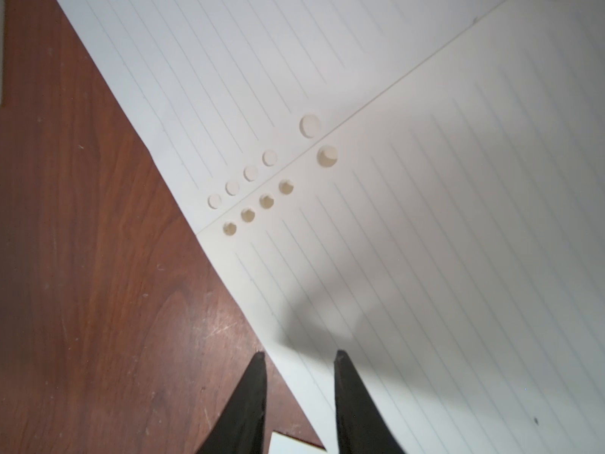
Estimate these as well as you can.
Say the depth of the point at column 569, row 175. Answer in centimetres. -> 8.7
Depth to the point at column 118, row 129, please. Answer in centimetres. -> 11.5
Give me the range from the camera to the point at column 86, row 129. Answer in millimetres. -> 118
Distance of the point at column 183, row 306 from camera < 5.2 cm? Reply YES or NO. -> NO
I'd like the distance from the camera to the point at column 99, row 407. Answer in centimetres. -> 13.8
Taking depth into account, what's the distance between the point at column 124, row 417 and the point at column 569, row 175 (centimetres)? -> 22.2
